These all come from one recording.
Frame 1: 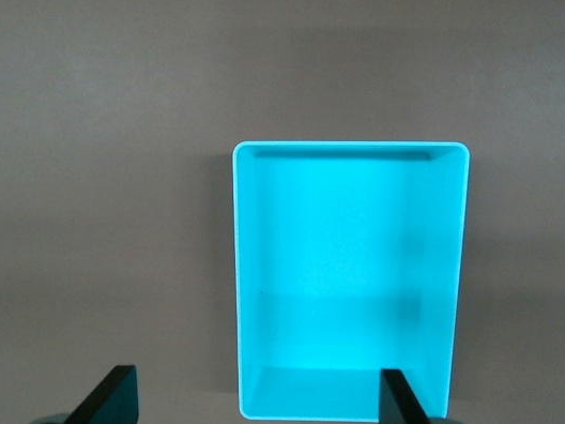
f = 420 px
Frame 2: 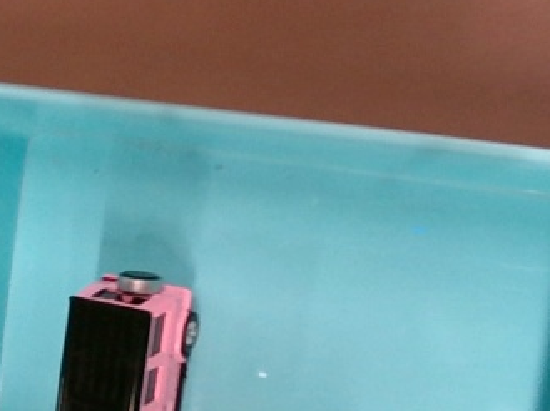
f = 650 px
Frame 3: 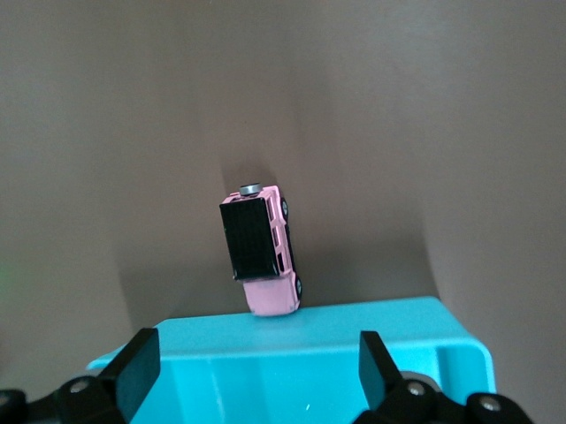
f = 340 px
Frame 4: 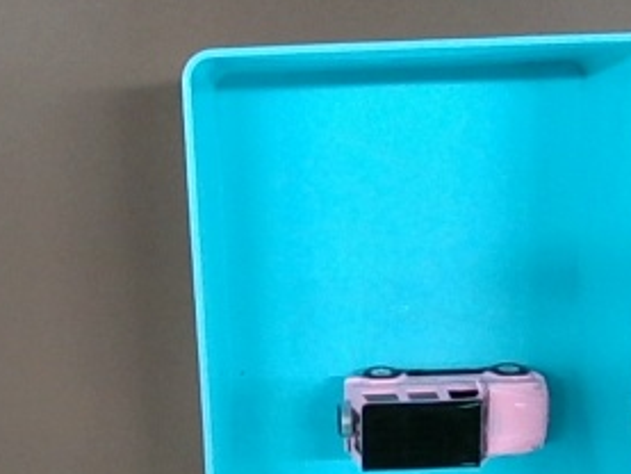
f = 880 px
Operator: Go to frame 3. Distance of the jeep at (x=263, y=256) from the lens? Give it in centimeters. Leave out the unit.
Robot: 29.2
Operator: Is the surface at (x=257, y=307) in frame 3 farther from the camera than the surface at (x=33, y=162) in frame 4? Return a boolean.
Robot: False
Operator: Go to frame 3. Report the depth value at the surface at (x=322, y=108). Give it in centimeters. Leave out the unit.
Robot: 31.7
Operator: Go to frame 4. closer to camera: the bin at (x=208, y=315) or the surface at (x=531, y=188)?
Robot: bin at (x=208, y=315)
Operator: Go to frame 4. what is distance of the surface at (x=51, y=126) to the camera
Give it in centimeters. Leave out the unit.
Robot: 52.0
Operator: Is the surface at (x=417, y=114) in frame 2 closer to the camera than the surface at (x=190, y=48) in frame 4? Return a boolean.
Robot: True
